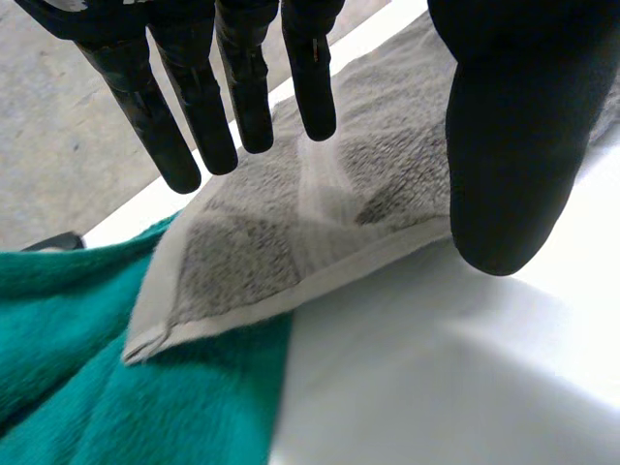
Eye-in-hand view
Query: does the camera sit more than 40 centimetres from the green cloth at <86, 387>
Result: no
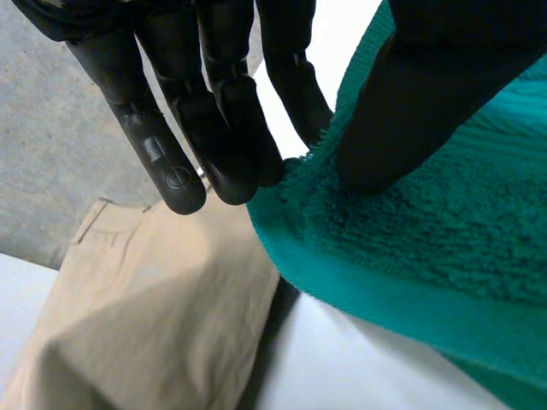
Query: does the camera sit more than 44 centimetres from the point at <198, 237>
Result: no
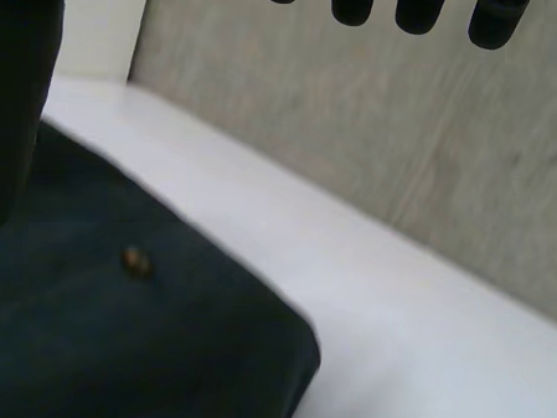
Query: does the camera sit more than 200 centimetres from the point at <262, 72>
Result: no
